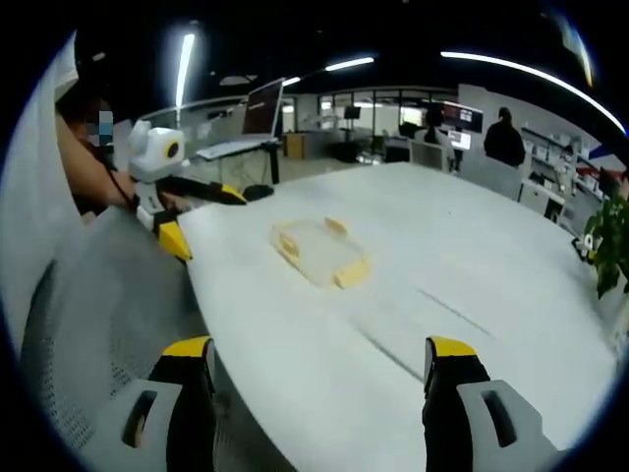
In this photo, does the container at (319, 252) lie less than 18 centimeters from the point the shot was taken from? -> no
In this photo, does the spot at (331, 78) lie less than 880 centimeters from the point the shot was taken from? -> yes
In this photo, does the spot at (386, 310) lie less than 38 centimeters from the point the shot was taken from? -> yes
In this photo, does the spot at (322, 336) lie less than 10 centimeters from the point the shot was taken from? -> no
